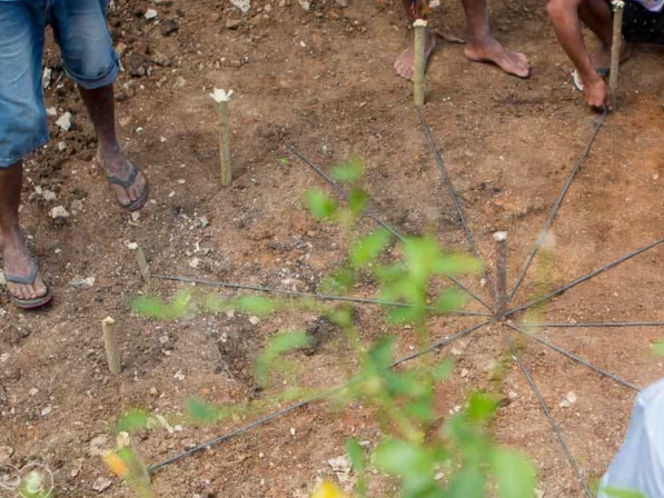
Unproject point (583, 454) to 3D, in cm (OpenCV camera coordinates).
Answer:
(64, 52, 239)

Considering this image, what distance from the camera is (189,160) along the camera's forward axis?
3.30 meters

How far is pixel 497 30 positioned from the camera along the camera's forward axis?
3781mm

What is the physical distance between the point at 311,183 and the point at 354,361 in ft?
2.58

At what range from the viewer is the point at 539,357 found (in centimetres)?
262

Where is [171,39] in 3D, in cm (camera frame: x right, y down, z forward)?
(-64, -84, 374)

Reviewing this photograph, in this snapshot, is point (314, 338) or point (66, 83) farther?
point (66, 83)

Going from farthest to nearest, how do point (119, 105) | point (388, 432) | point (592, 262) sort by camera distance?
point (119, 105)
point (592, 262)
point (388, 432)

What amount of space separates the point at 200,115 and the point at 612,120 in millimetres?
1497

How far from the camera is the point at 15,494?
7.81 feet

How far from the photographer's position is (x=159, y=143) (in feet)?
11.0

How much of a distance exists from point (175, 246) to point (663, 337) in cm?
151

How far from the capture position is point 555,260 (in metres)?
2.91

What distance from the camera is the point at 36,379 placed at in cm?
266

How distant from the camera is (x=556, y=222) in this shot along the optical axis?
3.03 metres

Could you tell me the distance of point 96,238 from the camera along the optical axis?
10.0 feet

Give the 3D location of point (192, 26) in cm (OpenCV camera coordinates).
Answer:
(-56, -90, 380)

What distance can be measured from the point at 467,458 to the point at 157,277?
1.26 meters

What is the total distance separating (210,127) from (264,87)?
0.29 meters

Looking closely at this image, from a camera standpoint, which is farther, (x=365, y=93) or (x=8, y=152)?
(x=365, y=93)

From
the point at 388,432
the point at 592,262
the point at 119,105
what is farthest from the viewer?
the point at 119,105

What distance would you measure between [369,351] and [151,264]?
0.80m

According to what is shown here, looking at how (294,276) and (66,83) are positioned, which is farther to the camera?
(66,83)
